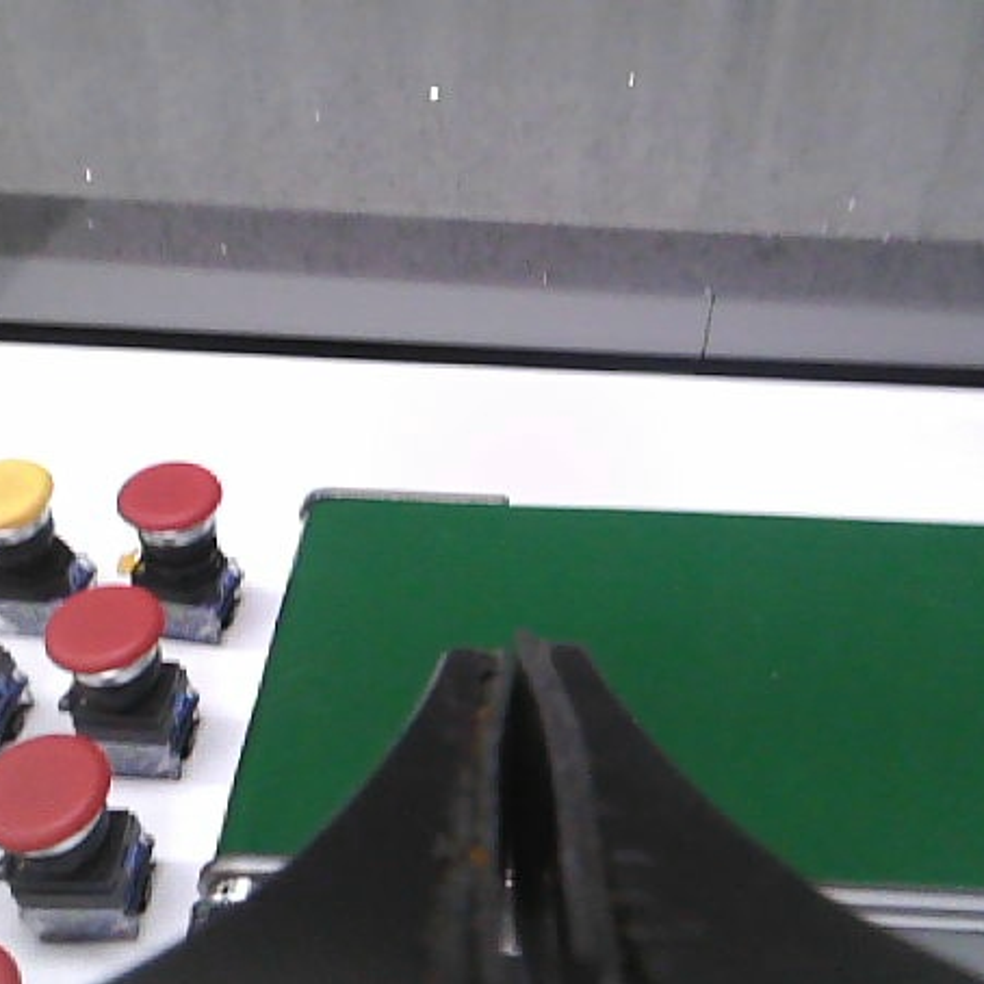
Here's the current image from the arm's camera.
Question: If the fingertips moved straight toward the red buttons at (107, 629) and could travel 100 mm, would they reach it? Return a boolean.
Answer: false

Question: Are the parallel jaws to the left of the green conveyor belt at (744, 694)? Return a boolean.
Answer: true

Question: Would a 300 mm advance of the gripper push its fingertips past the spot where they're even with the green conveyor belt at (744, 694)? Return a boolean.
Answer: true

